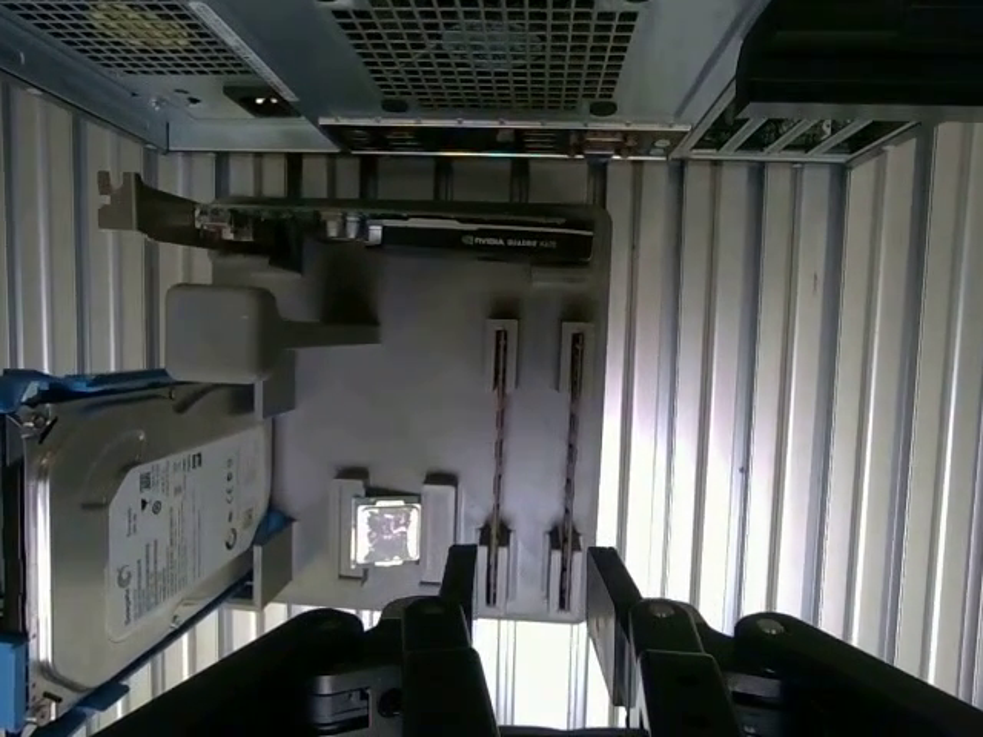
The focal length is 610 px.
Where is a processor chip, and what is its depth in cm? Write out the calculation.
Location: (387, 532)
Opposite edges: (350, 532), (420, 532)
Span in the image = 420 - 350 = 70 px
Physical span: about 3.5 cm
Distance = focal length * physical span / span in the image = 610 * 3.5 / 70 = 30.5 cm
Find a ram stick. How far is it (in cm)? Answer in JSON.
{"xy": [499, 462], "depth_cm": 30.9}
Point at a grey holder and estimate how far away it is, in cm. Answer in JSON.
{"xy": [417, 399], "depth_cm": 31.2}
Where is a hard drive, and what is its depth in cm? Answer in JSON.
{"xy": [155, 538], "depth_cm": 22.6}
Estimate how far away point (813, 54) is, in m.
0.158
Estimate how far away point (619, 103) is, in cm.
22.7
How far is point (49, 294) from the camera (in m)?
0.330
